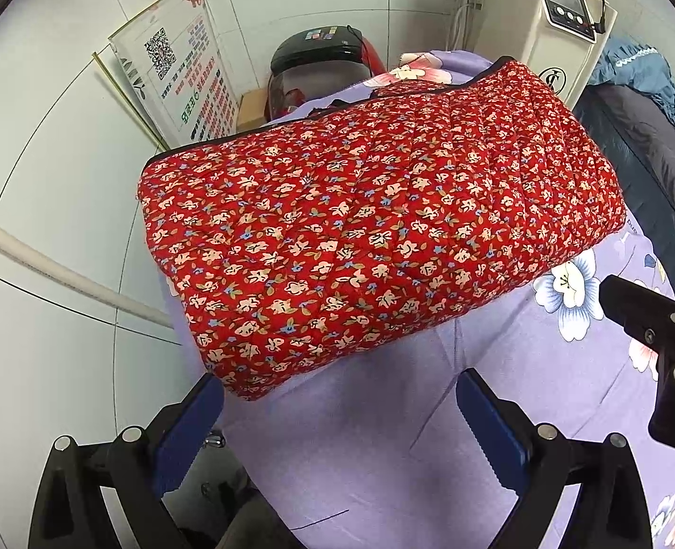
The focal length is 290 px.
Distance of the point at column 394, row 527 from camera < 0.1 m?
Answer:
no
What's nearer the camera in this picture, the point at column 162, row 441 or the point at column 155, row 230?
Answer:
the point at column 162, row 441
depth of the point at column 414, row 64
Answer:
around 0.483 m
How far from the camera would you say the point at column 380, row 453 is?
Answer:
around 0.201 m
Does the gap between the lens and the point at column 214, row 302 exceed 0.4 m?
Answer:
no
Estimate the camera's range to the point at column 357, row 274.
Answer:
around 0.215 m
